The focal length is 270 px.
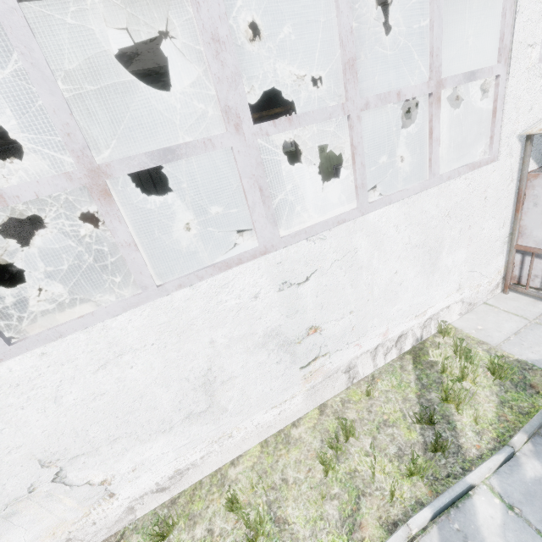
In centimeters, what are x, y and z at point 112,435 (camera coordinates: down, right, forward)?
(181, -174, 297)

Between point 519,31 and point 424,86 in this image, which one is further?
point 519,31

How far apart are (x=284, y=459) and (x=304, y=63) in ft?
58.1

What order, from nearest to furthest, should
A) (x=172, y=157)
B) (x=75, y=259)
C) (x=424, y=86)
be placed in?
(x=172, y=157) < (x=424, y=86) < (x=75, y=259)

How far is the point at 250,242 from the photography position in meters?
11.9

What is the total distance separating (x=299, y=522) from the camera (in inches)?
120

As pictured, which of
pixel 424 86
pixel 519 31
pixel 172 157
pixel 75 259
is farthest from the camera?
pixel 75 259

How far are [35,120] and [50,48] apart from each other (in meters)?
7.41

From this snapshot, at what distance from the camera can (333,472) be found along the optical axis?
340 centimetres

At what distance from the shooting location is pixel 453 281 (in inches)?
187

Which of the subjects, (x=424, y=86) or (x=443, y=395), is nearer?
(x=424, y=86)

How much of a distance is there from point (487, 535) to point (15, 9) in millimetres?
5770

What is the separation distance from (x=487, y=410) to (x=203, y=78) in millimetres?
14999

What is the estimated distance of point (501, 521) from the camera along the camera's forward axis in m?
2.68

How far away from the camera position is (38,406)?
257 centimetres

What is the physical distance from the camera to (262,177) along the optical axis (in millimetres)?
2816

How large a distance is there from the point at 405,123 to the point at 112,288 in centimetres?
2854

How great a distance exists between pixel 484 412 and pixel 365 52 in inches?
525

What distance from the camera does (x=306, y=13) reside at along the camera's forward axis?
8.47 metres

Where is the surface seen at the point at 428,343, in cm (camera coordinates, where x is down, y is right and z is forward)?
(129, 280, 483)

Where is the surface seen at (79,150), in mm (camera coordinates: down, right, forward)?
(-955, -1518, 2145)

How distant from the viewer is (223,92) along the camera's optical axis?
2434 mm

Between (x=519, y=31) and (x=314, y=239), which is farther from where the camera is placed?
(x=519, y=31)
